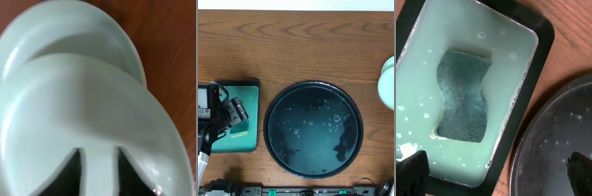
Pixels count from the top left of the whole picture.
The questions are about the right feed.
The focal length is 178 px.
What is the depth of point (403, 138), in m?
0.237
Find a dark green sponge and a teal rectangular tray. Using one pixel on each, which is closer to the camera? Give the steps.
Dark green sponge: at (462, 94), depth ≈ 22.8 cm
Teal rectangular tray: at (540, 44), depth ≈ 27.4 cm
Compare the depths: 22.8 < 27.4
Answer: dark green sponge
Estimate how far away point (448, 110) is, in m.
0.228
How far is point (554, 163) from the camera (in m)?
0.297
